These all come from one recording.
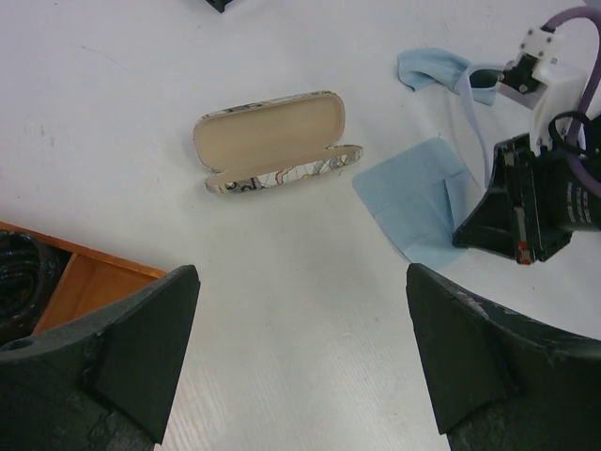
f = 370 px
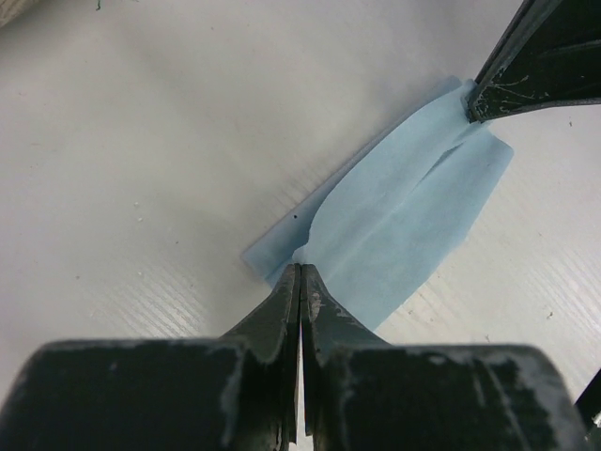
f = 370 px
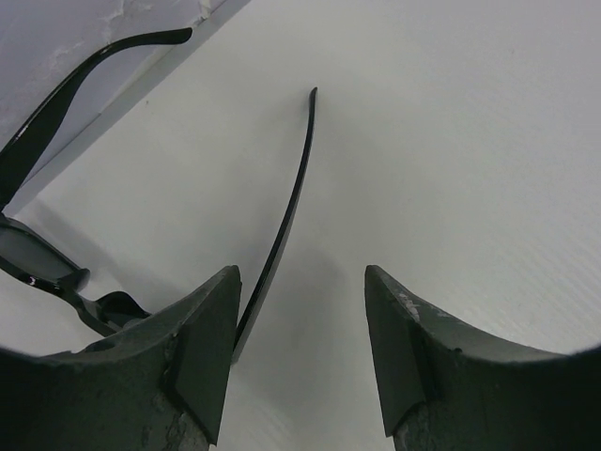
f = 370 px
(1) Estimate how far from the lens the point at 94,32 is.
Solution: It's about 190 mm away.
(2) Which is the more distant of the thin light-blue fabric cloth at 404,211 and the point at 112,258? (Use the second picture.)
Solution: the thin light-blue fabric cloth at 404,211
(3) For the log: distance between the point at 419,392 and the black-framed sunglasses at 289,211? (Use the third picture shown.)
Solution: Best guess: 121 mm.
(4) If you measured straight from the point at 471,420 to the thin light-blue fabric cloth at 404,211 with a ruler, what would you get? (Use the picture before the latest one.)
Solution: About 155 mm, straight-line.
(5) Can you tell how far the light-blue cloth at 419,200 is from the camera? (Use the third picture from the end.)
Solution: 406 mm, roughly.
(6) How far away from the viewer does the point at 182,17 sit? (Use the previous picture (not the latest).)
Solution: Somewhere near 164 mm.
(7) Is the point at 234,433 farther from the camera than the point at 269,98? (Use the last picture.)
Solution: nope
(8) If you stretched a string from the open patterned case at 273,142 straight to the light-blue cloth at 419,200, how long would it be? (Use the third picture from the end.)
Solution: Around 172 mm.
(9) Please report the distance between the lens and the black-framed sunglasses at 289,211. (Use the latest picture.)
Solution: Depth: 185 mm.
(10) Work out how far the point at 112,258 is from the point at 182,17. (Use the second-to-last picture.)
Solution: About 112 mm, straight-line.
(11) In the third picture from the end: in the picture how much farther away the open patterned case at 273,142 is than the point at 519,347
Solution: Close to 311 mm.
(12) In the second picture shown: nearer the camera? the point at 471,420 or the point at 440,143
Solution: It's the point at 471,420.
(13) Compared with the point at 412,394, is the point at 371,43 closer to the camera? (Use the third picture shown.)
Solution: nope
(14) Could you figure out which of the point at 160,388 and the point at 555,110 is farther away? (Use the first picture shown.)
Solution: The point at 555,110, it's more distant.
